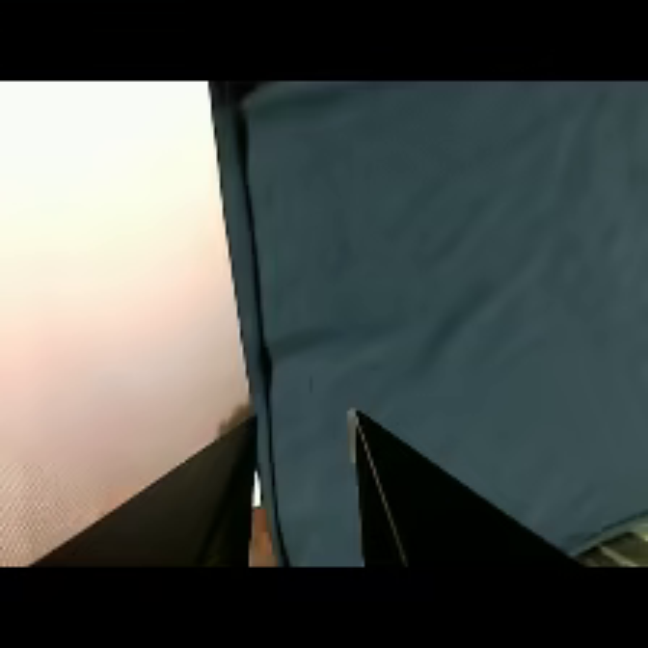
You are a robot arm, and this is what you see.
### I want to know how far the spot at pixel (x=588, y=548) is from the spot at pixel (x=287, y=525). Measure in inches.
8.2

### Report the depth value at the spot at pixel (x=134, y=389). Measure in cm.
26.6

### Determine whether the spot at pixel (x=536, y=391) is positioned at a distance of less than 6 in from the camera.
No

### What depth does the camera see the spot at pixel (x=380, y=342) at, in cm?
29.7

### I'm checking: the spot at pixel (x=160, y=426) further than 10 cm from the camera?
Yes

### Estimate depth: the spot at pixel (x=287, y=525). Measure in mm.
328

